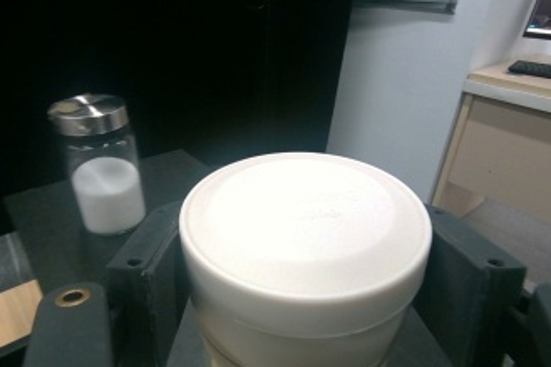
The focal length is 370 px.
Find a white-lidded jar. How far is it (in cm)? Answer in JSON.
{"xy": [307, 230], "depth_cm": 8.0}
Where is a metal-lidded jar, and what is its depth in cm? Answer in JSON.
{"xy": [87, 116], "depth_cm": 24.6}
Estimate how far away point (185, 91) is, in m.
1.33
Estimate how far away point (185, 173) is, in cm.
45.0
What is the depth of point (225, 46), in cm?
136.9
